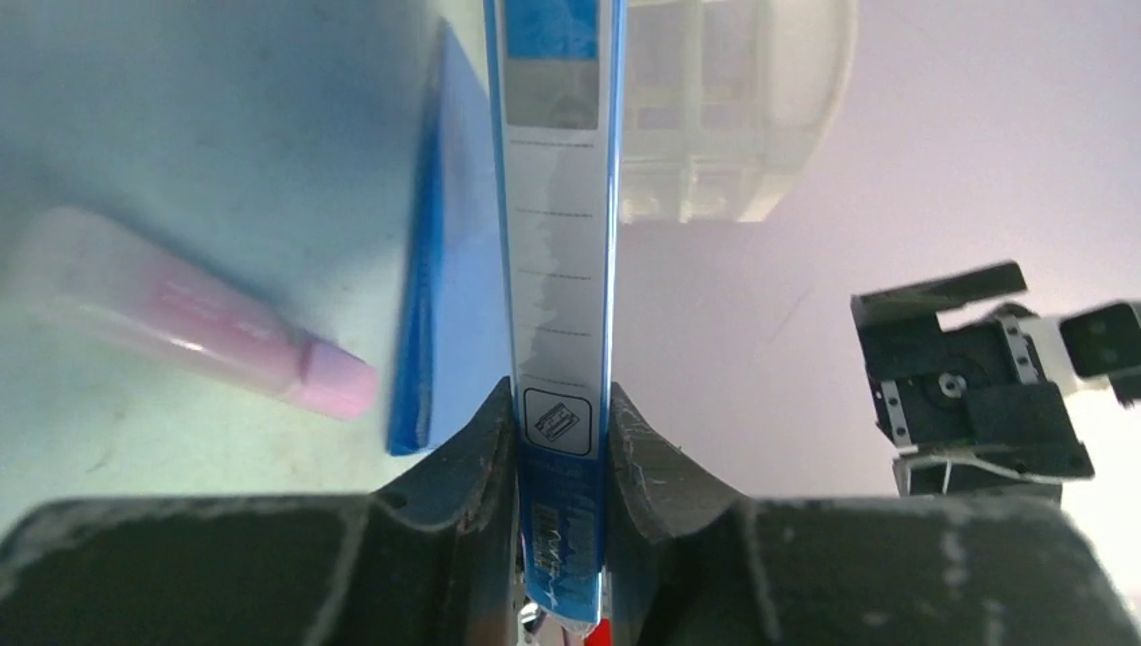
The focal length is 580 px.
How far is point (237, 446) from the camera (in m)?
0.166
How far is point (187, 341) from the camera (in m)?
0.134
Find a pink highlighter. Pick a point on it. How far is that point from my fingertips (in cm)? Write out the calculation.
Where the fingertips would meet: at (567, 394), depth ≈ 14.9 cm
Pink highlighter: at (101, 281), depth ≈ 11.5 cm
Ahead = object depth - fingertip depth = 11.5 - 14.9 = -3.4 cm
Right of the fingertips ≈ -9.3 cm
Down from the fingertips ≈ -2.6 cm
Straight-line distance = sqrt(ahead^2 + right^2 + down^2) = sqrt((-3.4)^2 + (-9.3)^2 + (-2.6)^2) = 10.2 cm
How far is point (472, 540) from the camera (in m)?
0.068
